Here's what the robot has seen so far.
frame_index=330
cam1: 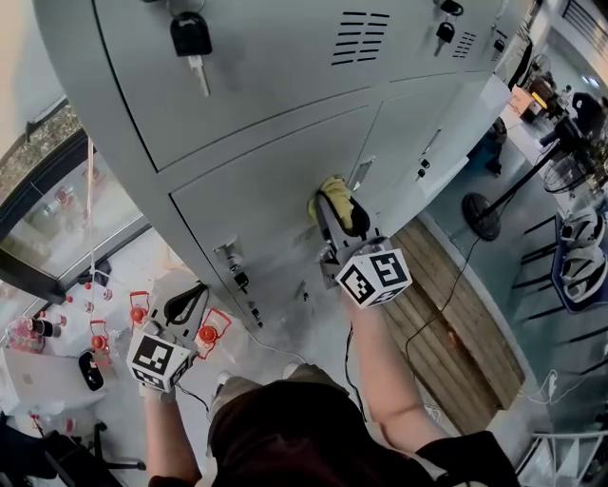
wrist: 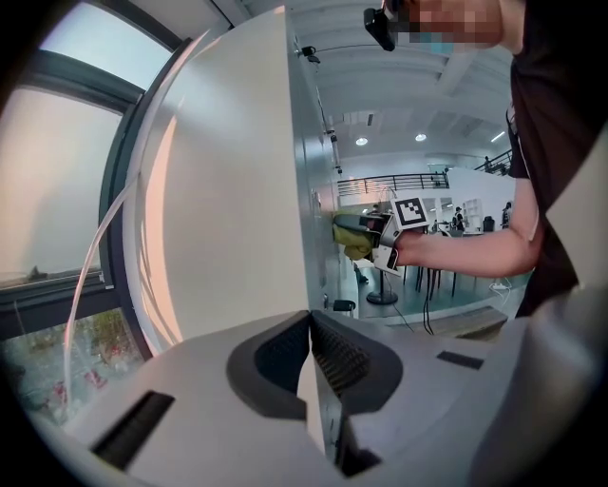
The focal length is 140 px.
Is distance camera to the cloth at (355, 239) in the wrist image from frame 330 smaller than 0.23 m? no
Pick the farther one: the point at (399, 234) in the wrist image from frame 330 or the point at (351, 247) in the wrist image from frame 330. The point at (351, 247) in the wrist image from frame 330.
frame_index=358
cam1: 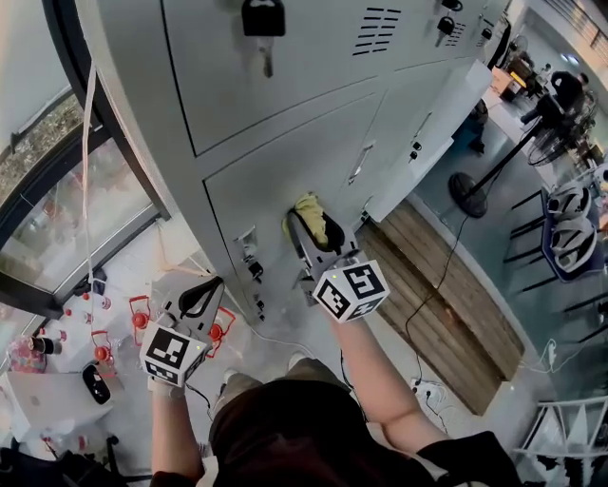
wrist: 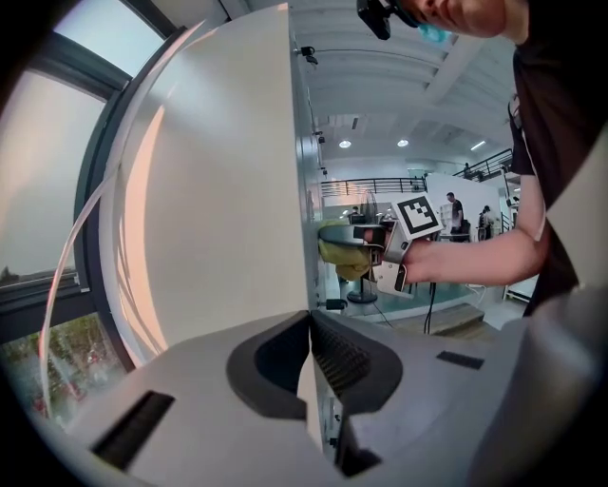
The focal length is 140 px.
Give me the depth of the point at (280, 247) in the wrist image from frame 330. Estimated at 0.107 m.
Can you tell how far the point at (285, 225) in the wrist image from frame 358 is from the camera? It's about 0.103 m away.
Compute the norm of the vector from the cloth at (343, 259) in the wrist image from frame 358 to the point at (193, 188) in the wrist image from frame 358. I get 0.233 m.
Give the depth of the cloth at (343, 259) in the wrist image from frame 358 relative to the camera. Roughly 0.242 m.
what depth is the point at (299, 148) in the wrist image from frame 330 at 0.117 m from the camera.
